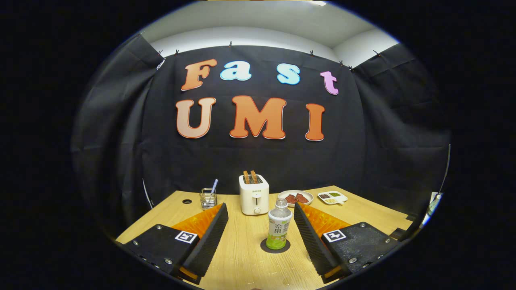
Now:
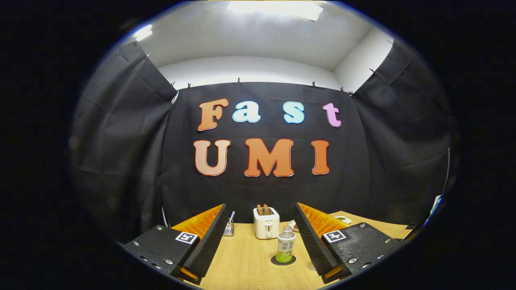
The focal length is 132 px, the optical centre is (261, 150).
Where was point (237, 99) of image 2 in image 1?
[227, 59]
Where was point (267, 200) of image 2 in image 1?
[255, 166]
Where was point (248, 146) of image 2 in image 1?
[236, 103]
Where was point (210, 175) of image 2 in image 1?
[192, 137]
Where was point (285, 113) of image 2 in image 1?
[279, 74]
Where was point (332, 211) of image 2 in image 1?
[324, 184]
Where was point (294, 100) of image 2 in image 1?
[290, 63]
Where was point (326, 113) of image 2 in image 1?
[323, 79]
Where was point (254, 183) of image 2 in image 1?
[241, 146]
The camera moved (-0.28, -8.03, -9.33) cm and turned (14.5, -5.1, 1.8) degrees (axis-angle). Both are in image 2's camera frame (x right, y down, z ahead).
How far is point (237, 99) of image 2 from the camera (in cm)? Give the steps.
In image 1: (227, 59)
Lens distortion: too large to triangulate
Estimated depth ≈ 107.0 cm
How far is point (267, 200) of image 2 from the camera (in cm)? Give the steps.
In image 1: (255, 166)
Lens distortion: too large to triangulate
Estimated depth ≈ 81.5 cm
